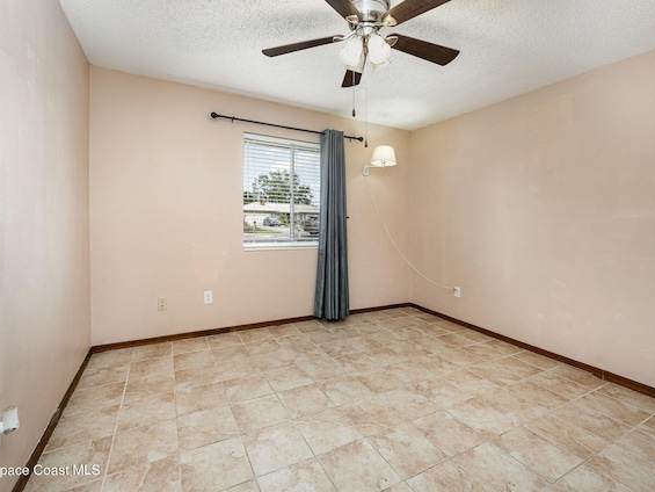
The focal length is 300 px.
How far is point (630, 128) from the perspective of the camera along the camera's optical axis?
237 cm

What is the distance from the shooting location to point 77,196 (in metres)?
2.17

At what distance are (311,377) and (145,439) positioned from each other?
3.70 ft

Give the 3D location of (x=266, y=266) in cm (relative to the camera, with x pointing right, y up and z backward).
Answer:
(-69, -22, -336)

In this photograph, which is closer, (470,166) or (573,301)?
(573,301)

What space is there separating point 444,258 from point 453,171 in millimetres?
1058

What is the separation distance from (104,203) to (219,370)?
1.75 metres

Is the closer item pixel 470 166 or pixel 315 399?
pixel 315 399

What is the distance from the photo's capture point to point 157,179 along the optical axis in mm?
2769

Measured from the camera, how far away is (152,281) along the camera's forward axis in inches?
110

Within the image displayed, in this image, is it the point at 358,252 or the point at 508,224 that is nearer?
the point at 508,224

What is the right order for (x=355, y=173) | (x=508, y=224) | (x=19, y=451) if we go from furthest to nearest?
(x=355, y=173) → (x=508, y=224) → (x=19, y=451)

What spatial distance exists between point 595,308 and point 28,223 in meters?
3.81

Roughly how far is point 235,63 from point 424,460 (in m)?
3.01

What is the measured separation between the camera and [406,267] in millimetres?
4328

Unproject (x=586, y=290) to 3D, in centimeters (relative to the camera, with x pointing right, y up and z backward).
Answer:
(213, -37, -262)

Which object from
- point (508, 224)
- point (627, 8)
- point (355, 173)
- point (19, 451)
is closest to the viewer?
point (19, 451)

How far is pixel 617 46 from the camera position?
7.32ft

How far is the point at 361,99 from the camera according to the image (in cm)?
319

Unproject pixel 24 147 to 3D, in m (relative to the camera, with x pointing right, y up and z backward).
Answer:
(-1.39, 0.45, -1.34)

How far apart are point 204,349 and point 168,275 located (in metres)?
0.78

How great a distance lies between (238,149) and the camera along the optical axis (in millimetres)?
3135

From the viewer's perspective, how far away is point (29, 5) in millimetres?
1392
